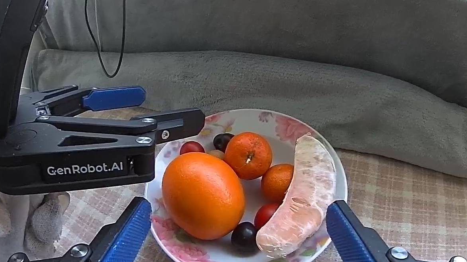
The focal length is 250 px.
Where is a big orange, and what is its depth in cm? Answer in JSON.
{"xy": [202, 194], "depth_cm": 16.8}
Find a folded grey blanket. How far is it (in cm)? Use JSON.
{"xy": [295, 44], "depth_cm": 25.2}
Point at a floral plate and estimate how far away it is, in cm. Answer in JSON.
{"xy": [195, 259], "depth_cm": 16.7}
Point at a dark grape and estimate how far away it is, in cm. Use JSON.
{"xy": [245, 236], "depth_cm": 17.8}
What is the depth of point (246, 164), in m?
0.198
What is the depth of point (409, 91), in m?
0.213
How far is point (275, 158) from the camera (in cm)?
24.8
